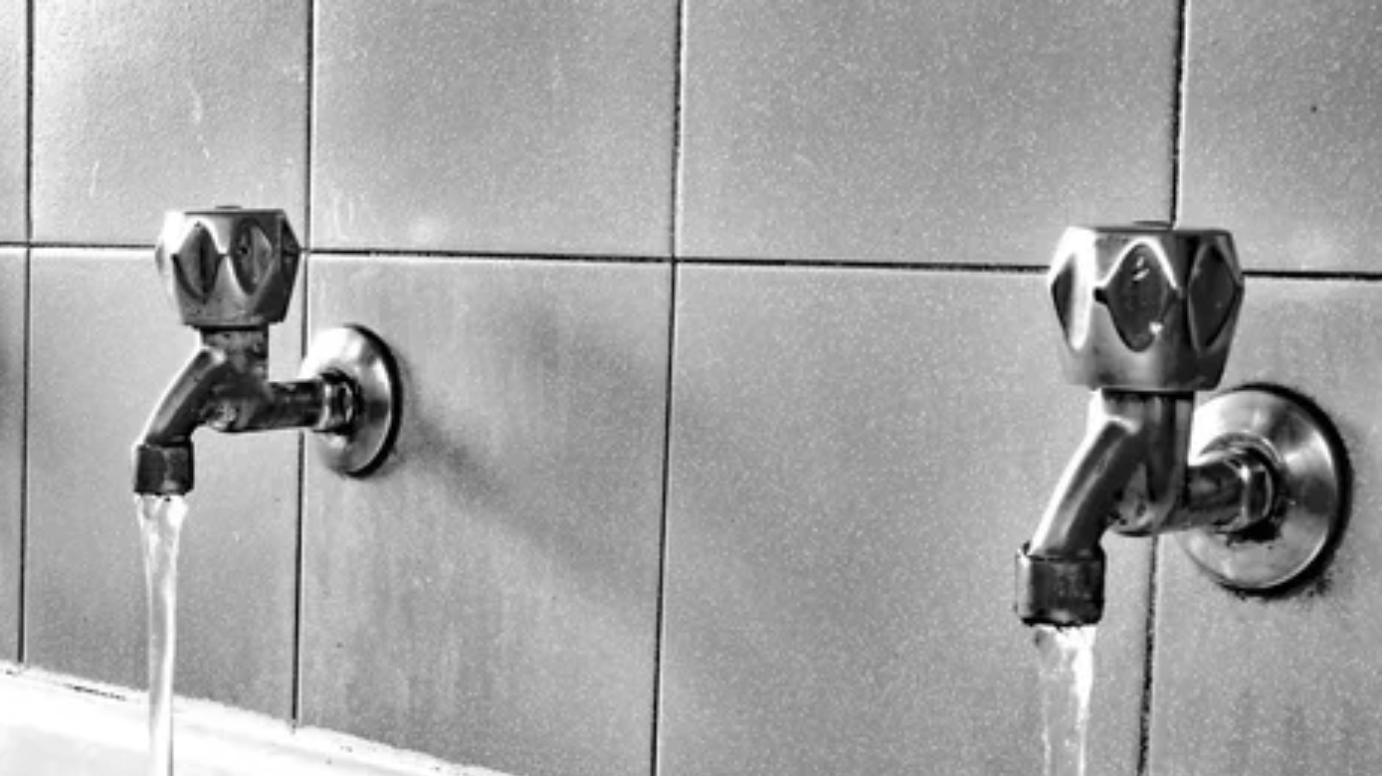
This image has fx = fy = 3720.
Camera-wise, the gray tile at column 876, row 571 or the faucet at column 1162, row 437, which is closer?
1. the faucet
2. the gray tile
1. the faucet
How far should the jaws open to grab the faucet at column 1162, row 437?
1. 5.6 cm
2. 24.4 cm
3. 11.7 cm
1. 5.6 cm
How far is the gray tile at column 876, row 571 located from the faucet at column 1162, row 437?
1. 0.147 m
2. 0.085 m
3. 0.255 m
1. 0.147 m
